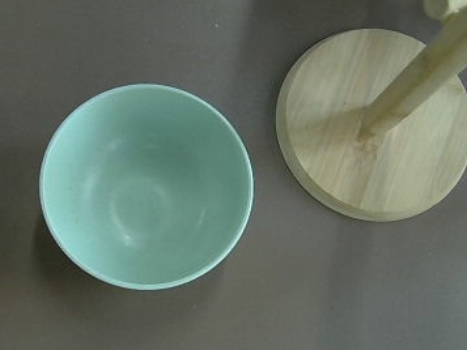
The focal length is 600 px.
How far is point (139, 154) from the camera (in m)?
0.425
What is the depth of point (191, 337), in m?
0.424
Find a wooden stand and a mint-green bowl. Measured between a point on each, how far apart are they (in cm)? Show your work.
Wooden stand: pixel (374, 112), depth ≈ 42.8 cm
Mint-green bowl: pixel (148, 182), depth ≈ 42.9 cm
Gap across the image ≈ 16.7 cm
Depth gap = 42.9 - 42.8 = 0.1 cm
Total distance = √(gap across the image² + depth gap²) = √(16.7² + 0.1²) = 16.7 cm
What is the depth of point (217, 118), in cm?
39.4
